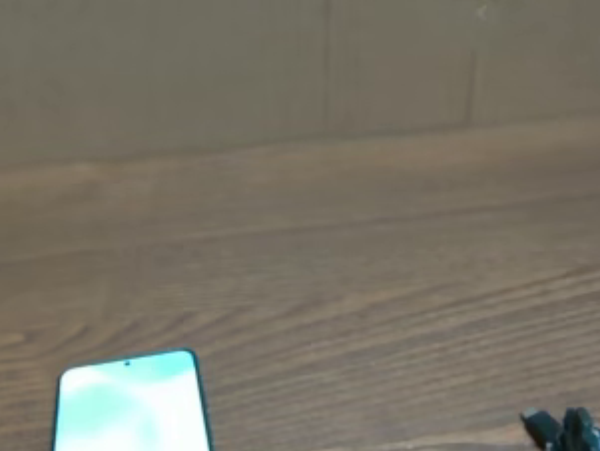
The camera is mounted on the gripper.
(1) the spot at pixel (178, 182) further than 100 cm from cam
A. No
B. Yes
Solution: A
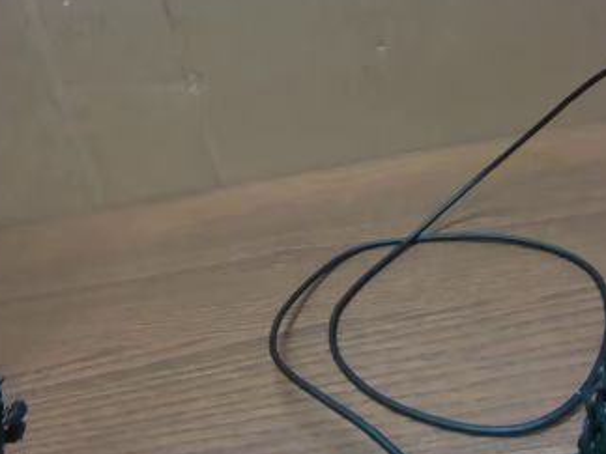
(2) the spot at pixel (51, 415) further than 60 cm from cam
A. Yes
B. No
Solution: B
